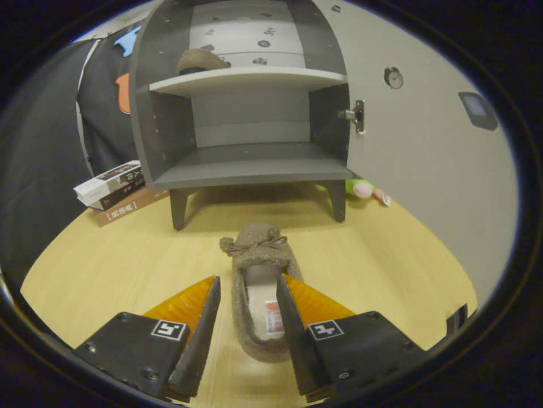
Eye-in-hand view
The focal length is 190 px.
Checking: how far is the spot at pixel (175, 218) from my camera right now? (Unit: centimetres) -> 30.6 centimetres or so.
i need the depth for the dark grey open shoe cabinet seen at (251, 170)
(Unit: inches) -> Around 10.9 inches.
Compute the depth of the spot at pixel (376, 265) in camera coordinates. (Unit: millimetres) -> 245 millimetres, roughly.
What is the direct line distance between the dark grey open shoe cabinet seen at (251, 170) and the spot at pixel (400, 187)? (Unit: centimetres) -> Somewhere around 20.7 centimetres.
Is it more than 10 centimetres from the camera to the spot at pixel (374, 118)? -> Yes
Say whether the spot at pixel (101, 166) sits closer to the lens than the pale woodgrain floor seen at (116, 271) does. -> No
